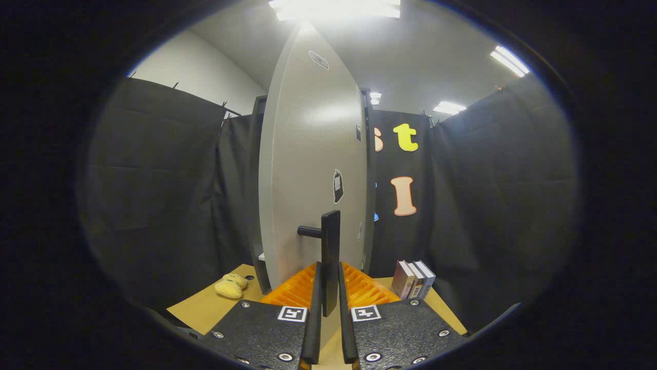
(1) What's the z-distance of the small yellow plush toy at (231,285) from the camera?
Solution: about 52.6 centimetres
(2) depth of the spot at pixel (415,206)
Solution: about 102.4 centimetres
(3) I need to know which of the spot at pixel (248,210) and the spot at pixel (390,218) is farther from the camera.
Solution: the spot at pixel (390,218)
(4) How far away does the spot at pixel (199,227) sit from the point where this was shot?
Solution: about 86.5 centimetres
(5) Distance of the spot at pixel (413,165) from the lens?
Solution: about 104.7 centimetres
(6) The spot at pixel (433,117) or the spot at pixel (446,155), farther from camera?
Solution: the spot at pixel (433,117)
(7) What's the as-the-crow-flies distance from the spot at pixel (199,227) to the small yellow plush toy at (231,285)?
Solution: about 60.6 centimetres
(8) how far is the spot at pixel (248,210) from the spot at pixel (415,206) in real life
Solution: about 98.6 centimetres
